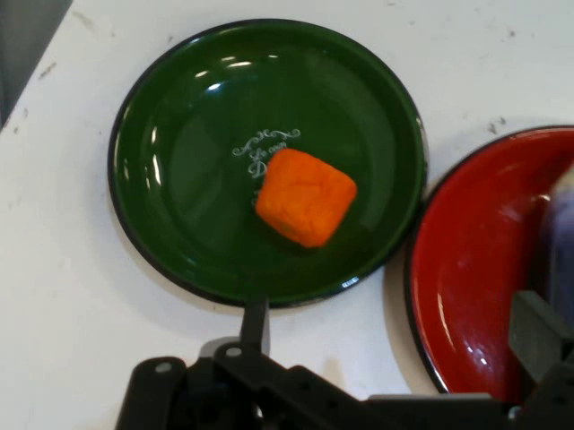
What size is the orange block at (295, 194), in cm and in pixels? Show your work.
True size: about 5.8 cm
Edges: (265, 177), (342, 220)
Apparent size = sqrt((342 - 265)^2 + (220 - 177)^2) = 88 px
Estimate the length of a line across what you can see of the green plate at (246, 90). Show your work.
True size: about 22.0 cm
Edges: (108, 163), (425, 163)
Apparent size = 425 - 108 = 317 px
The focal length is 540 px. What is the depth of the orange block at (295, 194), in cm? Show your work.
Distance from the camera = focal length * true size / apparent size = 540 * 5.8 / 88 = 35.6 cm
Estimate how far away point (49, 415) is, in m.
0.350
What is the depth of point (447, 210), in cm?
37.4
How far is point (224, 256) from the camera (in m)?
0.383
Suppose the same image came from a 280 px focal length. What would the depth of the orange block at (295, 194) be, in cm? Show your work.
Distance from the camera = focal length * true size / apparent size = 280 * 5.8 / 88 = 18.5 cm
